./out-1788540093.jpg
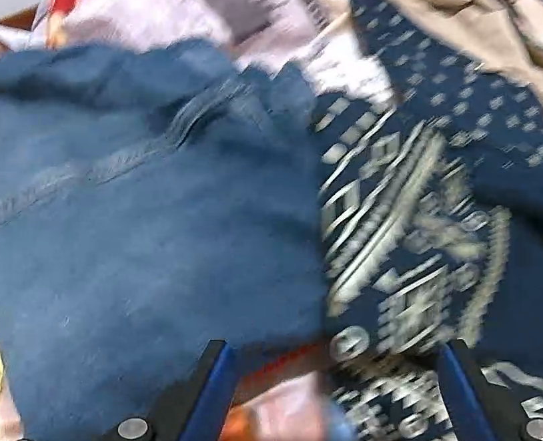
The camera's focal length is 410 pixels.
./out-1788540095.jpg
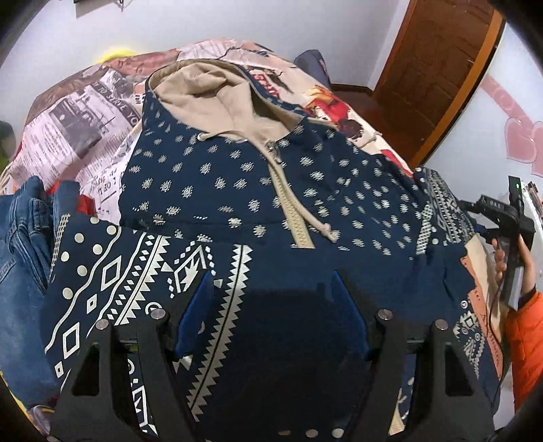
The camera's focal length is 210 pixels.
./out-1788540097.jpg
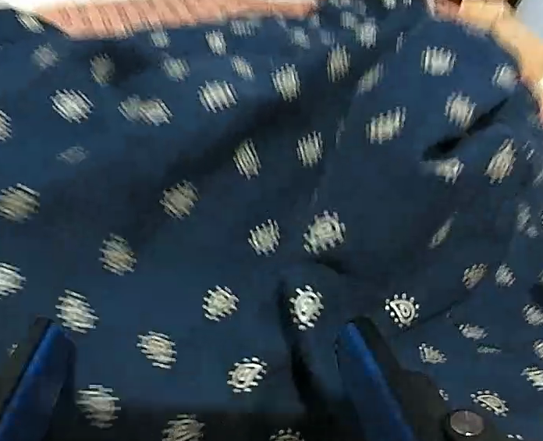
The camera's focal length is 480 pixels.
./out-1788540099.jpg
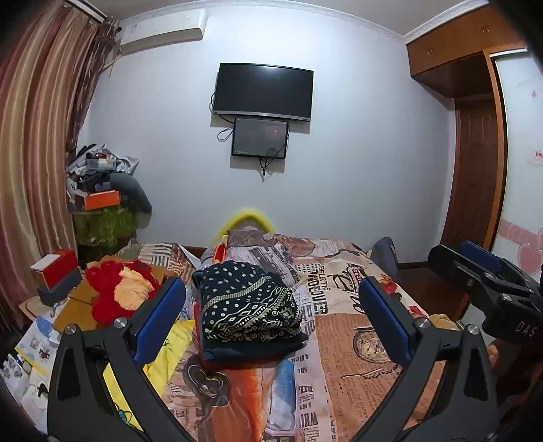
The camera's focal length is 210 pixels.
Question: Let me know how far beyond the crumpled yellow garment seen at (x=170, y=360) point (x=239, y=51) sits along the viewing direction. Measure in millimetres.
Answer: 938

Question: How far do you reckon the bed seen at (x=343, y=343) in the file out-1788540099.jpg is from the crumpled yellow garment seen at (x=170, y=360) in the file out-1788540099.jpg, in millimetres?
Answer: 393

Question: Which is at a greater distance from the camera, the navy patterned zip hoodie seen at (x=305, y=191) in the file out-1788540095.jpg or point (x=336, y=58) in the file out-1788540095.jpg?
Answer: point (x=336, y=58) in the file out-1788540095.jpg

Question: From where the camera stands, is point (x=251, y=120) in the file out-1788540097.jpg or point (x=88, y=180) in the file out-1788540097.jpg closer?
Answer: point (x=88, y=180) in the file out-1788540097.jpg

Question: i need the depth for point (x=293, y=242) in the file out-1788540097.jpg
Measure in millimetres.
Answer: 161

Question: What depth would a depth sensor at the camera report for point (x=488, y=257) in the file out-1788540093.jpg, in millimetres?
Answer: 198

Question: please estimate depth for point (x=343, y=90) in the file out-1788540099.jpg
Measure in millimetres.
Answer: 1406

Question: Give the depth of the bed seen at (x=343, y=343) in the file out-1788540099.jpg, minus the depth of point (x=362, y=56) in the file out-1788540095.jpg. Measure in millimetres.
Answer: -849

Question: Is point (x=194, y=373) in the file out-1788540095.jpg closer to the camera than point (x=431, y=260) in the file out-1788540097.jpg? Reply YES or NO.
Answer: YES

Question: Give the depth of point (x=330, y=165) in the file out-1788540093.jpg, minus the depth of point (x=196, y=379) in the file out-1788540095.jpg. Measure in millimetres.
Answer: 118

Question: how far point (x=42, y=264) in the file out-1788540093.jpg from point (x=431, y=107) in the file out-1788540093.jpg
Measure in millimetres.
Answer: 279

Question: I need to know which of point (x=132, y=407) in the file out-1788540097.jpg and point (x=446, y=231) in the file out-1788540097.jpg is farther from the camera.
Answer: point (x=446, y=231) in the file out-1788540097.jpg

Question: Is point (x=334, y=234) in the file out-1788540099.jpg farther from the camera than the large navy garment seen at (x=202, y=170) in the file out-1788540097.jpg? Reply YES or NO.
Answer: YES

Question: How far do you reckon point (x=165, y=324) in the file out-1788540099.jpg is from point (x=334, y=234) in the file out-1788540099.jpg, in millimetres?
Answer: 1763

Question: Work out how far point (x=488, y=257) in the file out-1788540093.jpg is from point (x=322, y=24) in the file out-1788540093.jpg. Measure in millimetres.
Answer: 350

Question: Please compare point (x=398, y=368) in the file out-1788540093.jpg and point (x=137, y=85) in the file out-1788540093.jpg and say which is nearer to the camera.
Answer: point (x=398, y=368) in the file out-1788540093.jpg

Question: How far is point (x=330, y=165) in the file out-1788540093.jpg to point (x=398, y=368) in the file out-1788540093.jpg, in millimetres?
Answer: 112

